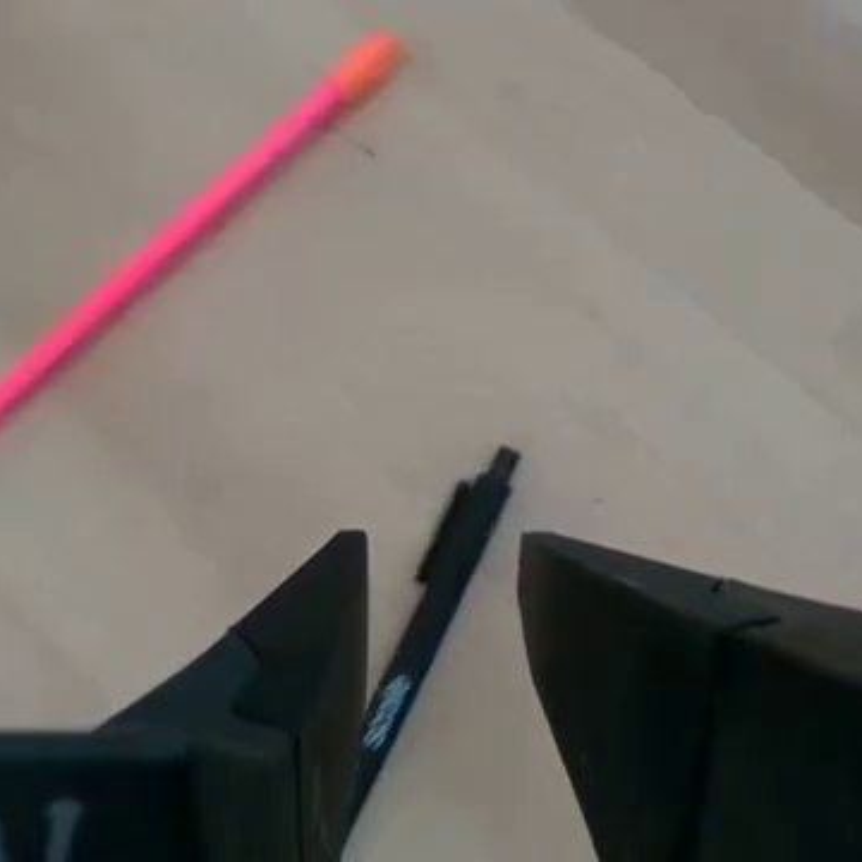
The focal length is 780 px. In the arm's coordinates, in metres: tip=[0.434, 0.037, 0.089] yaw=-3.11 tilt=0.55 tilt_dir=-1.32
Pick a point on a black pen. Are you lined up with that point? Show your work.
Black pen: pixel (436, 597)
Going straight down, the gripper lands at: (464, 568)
Offset right in the picture ≈ -0.008 m
Offset up in the picture ≈ -0.008 m
Picture right, in the arm's axes = (cos(yaw), sin(yaw)) = (cos(-3.11), sin(-3.11)) = (-1.000, -0.032)
Picture up, in the arm's axes = (-sin(yaw), cos(yaw)) = (0.032, -1.000)
Move = offset right * picture right + offset up * picture up = -0.008 * (-1.000, -0.032) + (-0.008) * (0.032, -1.000) = (0.008, 0.008) m
Goal = tip + move = (0.434, 0.037) + (0.008, 0.008) = (0.442, 0.045) m
Length of the move = sqrt(0.008^2 + 0.008^2) = 0.011 m
Lined up (within 0.02 m)? 0.011 < 0.02, so yes
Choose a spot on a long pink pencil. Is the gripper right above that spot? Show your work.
Long pink pencil: pixel (152, 252)
Going straight down, the gripper lands at: (464, 568)
Offset right in the picture ≈ -0.091 m
Offset up in the picture ≈ 0.092 m
Picture right, in the arm's axes = (cos(yaw), sin(yaw)) = (cos(-3.11), sin(-3.11)) = (-1.000, -0.032)
Picture up, in the arm's axes = (-sin(yaw), cos(yaw)) = (0.032, -1.000)
Move = offset right * picture right + offset up * picture up = -0.091 * (-1.000, -0.032) + 0.092 * (0.032, -1.000) = (0.094, -0.089) m
Goal = tip + move = (0.434, 0.037) + (0.094, -0.089) = (0.528, -0.052) m
Length of the move = sqrt(0.094^2 + (-0.089)^2) = 0.129 m
Lined up (within 0.02 m)? 0.129 >= 0.02, so no
